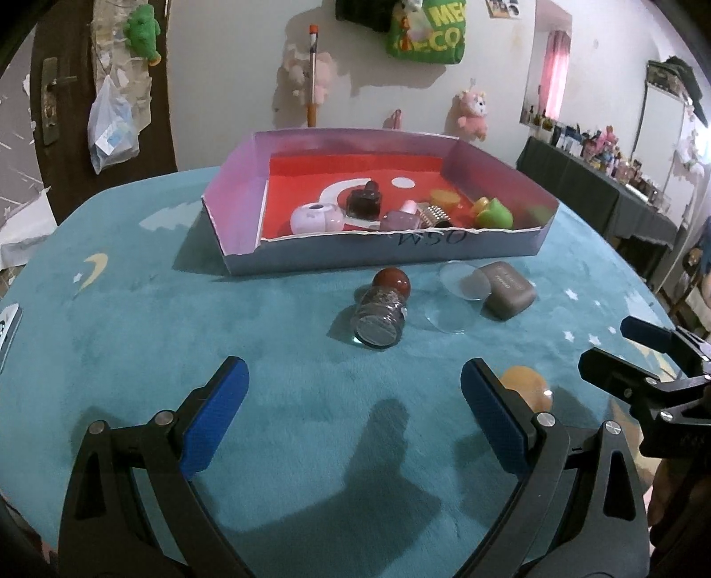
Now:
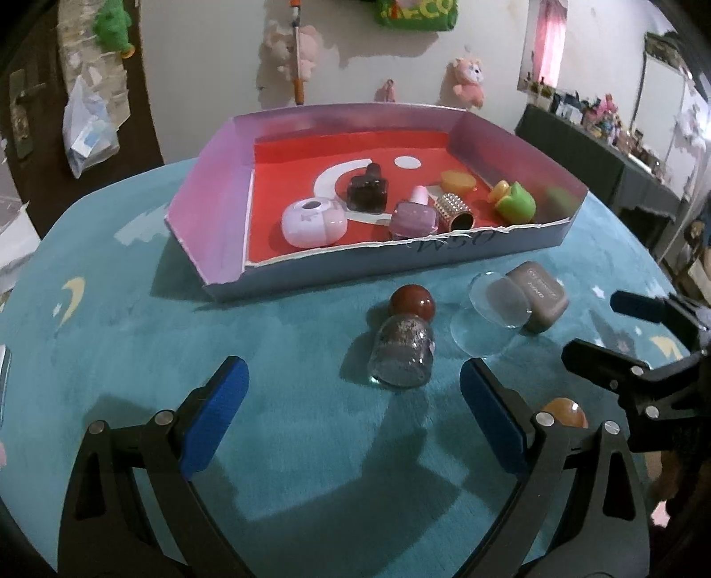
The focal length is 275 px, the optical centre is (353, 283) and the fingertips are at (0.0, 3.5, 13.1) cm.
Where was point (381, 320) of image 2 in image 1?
[364, 293]
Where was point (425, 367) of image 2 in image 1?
[397, 325]
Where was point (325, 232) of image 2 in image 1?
[325, 227]
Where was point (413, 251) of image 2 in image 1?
[395, 244]
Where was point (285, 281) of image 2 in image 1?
[290, 260]
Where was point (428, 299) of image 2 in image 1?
[405, 281]
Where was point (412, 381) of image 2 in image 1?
[386, 338]
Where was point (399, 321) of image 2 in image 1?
[378, 290]
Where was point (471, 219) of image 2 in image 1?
[449, 225]
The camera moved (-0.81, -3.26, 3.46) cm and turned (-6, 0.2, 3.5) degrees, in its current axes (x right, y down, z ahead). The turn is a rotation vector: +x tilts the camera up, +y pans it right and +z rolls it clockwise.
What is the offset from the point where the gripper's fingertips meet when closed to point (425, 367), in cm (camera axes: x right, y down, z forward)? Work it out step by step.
Match in image 1: (397, 325)
Lens distortion: small
With the camera's turn undone = (397, 325) rotated by (6, -0.2, -3.5) degrees = (397, 293)
Parallax in y = 293 - 367 = -74 px
Pixels from centre = 293 - 283 = 10 px
Depth = (focal length · move down - pixels from centre · move ahead) / parallax = (275 · (-3.26) - 10 · 3.46) / (-74) = (-896.5 - 34.6) / (-74) = -931.1 / (-74) = 12.6 cm
Right of the camera ≈ 3.5 cm
Down from the camera ≈ 4.1 cm
From the fingertips = (right, down, depth) - fingertips = (3.5, 4.1, 12.6) - (0.0, 3.5, 13.1) = (3.5, 0.6, -0.5) cm
Between the fingers? maybe
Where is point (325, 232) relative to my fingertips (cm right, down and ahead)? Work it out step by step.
Match in image 1: (325, 227)
Lens distortion: small
With the camera's turn undone = (325, 227) rotated by (6, -0.2, -3.5) degrees = (319, 198)
Parallax in y = 198 - 232 = -34 px
Pixels from centre = 198 - 283 = -85 px
Depth = (focal length · move down - pixels from centre · move ahead) / parallax = (275 · (-3.26) - (-85) · 3.46) / (-34) = (-896.5 - (-294.1)) / (-34) = -602.4 / (-34) = 17.7 cm
Right of the camera = (x - centre x) · depth / focal length = (325 - 353) · 17.7 / 275 = -1.8 cm
Down from the camera = (y - centre y) · depth / focal length = (232 - 283) · 17.7 / 275 = -3.3 cm
From the fingertips = (right, down, depth) - fingertips = (-1.8, -3.3, 17.7) - (0.0, 3.5, 13.1) = (-1.8, -6.8, 4.6) cm
Between the fingers? no
